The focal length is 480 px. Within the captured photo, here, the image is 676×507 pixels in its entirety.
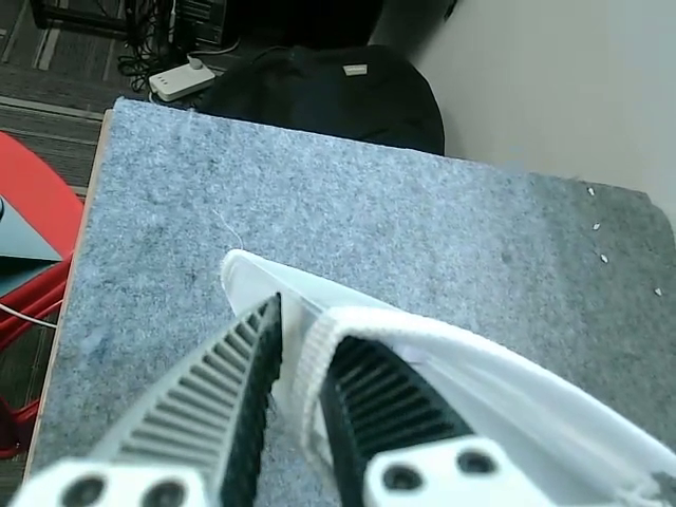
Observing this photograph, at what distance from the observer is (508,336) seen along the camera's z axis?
0.443 m

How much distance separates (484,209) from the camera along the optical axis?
1.725ft

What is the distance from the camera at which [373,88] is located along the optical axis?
957mm

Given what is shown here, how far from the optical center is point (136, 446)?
8.3cm

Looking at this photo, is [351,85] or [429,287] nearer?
[429,287]

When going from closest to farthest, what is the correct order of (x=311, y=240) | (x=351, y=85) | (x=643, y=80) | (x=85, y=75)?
(x=311, y=240)
(x=643, y=80)
(x=351, y=85)
(x=85, y=75)

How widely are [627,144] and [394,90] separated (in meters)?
0.459

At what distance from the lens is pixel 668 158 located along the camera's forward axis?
61.1 cm

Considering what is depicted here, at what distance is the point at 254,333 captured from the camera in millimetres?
121

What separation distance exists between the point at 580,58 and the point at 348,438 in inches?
33.58

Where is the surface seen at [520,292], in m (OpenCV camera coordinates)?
(0.181, 0.036, 0.476)

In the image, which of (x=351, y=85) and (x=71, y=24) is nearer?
(x=351, y=85)

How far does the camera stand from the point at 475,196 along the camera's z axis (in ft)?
1.746

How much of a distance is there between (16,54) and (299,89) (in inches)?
45.12

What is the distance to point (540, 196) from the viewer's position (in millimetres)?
566

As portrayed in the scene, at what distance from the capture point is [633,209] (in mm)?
606

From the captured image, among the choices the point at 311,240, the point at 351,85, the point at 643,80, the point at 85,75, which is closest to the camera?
the point at 311,240

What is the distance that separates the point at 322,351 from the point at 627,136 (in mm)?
719

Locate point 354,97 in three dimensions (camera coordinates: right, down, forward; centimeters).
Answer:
(3.1, -30.6, 92.5)

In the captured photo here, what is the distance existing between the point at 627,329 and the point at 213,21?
1.643 meters

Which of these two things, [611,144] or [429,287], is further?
[611,144]

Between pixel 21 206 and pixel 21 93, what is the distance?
953mm

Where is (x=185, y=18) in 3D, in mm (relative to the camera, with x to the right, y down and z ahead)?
(-529, -822, 1660)
